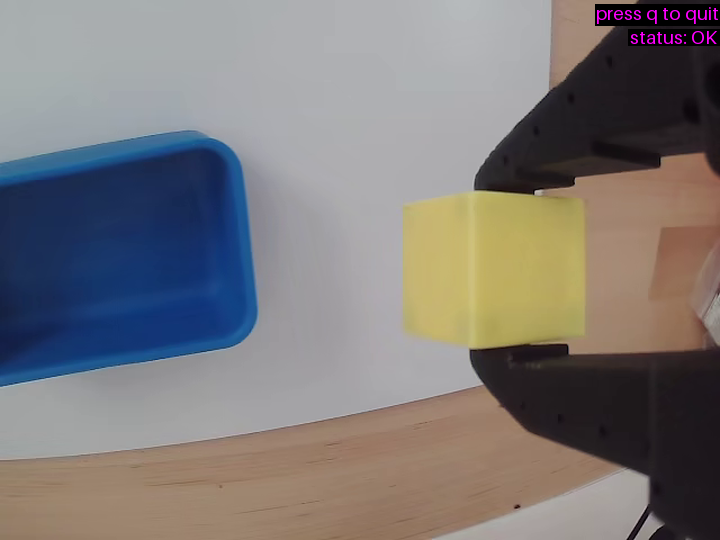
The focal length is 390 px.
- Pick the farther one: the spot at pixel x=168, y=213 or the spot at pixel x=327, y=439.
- The spot at pixel x=327, y=439.
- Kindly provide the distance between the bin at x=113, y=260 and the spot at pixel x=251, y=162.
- 9.3 cm.
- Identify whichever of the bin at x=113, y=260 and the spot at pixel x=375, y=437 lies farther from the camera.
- The spot at pixel x=375, y=437.
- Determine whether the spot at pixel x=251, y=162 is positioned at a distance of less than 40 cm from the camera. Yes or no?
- Yes.
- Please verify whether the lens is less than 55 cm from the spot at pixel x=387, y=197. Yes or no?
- Yes.
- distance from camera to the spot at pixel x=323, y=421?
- 26.8 cm.
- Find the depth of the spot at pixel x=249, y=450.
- 26.3 cm.
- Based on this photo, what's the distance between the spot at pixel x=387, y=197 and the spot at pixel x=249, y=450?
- 19.0 cm.
